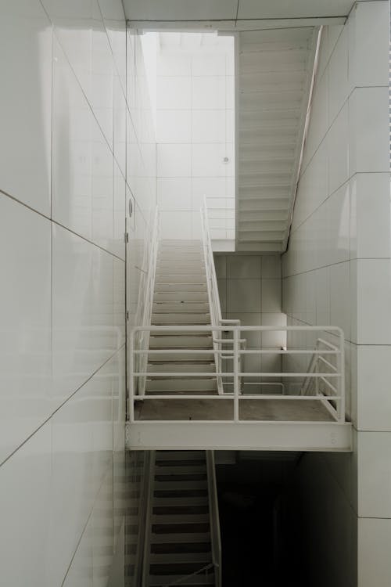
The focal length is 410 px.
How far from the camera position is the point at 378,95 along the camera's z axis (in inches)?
128

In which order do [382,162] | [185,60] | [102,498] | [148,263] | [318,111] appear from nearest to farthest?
1. [102,498]
2. [382,162]
3. [318,111]
4. [148,263]
5. [185,60]

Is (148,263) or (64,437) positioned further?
(148,263)

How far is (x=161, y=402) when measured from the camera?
4039 millimetres

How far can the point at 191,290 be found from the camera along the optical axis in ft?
20.6

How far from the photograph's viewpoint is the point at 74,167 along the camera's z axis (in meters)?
1.81

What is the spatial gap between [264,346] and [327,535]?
14.1 ft

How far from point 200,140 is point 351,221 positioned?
17.4 ft

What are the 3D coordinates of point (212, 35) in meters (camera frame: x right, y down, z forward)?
(0.31, -4.73, 7.50)

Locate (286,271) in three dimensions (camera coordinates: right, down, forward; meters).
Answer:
(1.67, -0.41, 7.51)

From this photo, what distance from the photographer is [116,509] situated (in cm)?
297

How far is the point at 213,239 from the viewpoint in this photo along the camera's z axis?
7629 mm

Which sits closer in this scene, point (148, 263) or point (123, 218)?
point (123, 218)

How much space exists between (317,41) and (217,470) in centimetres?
718

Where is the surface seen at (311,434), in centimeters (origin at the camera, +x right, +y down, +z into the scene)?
(96, 116, 337)

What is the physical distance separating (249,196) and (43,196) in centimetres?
510

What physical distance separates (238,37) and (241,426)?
3.94 m

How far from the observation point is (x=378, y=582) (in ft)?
10.2

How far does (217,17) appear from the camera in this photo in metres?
3.43

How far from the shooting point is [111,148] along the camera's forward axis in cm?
276

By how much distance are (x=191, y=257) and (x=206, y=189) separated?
164 centimetres

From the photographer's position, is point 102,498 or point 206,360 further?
point 206,360

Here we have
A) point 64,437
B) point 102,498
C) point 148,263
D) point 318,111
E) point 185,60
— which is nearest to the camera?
point 64,437
